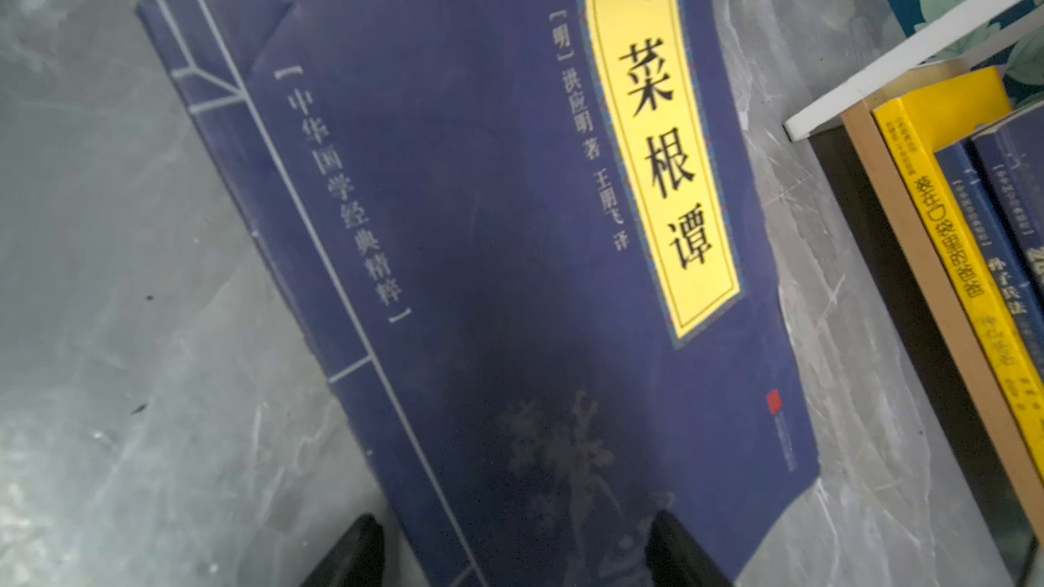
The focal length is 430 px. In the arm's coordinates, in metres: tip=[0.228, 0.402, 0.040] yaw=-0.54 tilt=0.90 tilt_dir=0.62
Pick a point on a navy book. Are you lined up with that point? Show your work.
Navy book: pixel (501, 253)
Spot straight below the gripper: (499, 534)
Gap right in the picture: about -0.007 m
Gap up in the picture: about 0.059 m
Picture right, in the arm's axes = (cos(yaw), sin(yaw)) = (cos(-0.54), sin(-0.54)) = (0.858, -0.514)
Picture up, in the arm's axes = (-sin(yaw), cos(yaw)) = (0.514, 0.858)
Move = gap right * picture right + gap up * picture up = -0.007 * (0.858, -0.514) + 0.059 * (0.514, 0.858) = (0.024, 0.054) m
New position = tip + move = (0.228, 0.402) + (0.024, 0.054) = (0.252, 0.456) m
Distance to move = sqrt(0.024^2 + 0.054^2) = 0.059 m
Lined up (within 0.02 m)? 0.059 >= 0.02, so no
